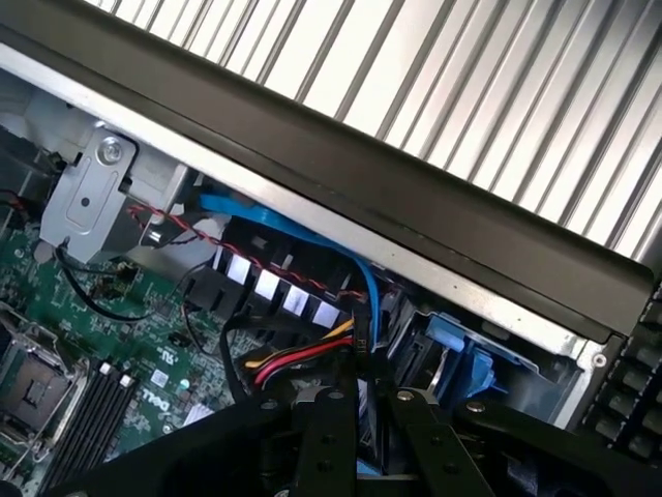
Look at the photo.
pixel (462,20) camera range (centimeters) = 34.5
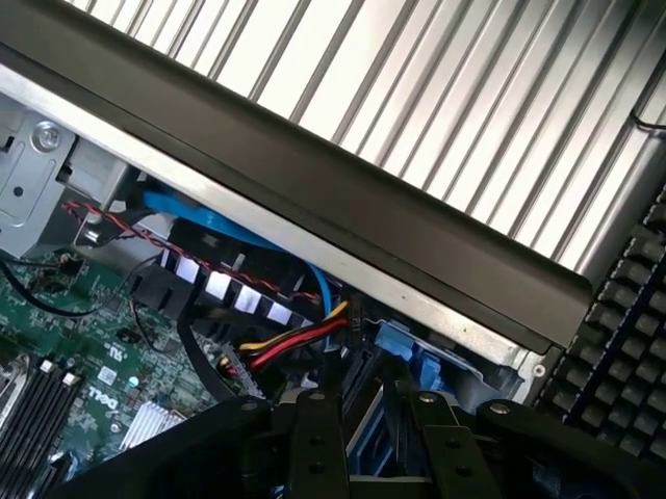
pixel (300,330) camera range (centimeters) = 14.8
